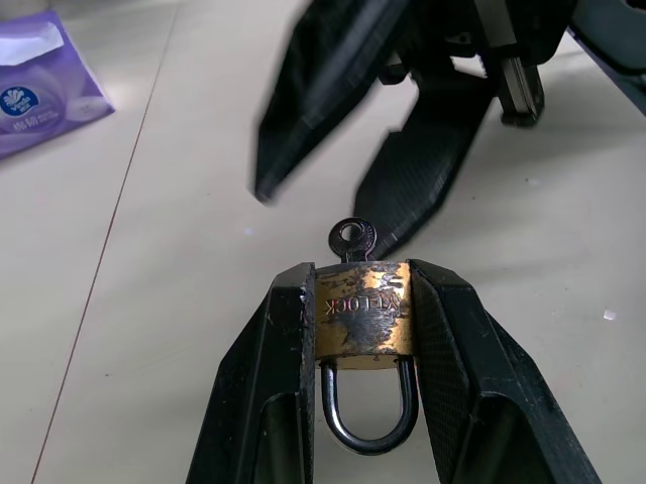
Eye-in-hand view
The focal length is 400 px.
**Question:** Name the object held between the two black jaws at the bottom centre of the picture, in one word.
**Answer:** Padlock

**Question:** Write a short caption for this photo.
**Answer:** Robot grippers handling a lock and key

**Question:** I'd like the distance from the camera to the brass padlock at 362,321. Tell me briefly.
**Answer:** 8.6 centimeters from the camera.

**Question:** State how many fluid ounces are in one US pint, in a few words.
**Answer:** 16 US fluid ounces

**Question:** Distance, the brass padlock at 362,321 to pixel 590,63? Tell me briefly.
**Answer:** roughly 34.4 centimeters

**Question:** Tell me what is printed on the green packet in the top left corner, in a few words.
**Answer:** The packet is purple, not green; it has a blue logo and lettering

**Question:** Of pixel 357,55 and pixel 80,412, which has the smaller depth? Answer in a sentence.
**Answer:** It looks like pixel 357,55 is nearer.

